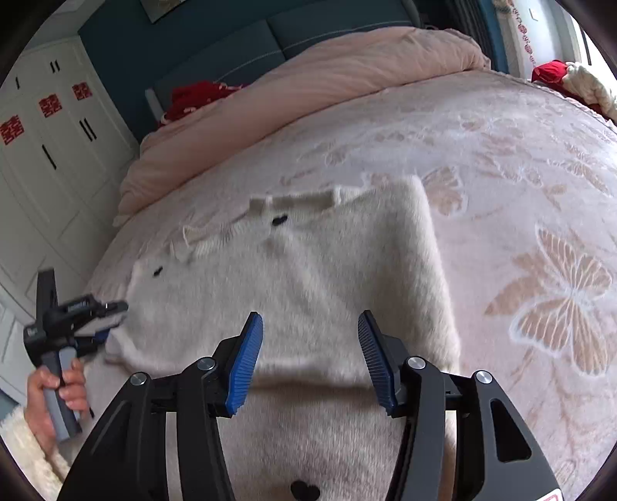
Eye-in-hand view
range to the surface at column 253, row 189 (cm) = 39.8
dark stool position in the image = not in this picture
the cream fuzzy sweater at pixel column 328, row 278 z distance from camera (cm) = 20.9
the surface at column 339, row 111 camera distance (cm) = 57.6
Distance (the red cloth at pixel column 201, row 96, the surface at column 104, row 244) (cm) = 104.9
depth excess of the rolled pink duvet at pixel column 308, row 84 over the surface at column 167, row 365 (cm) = 40.5
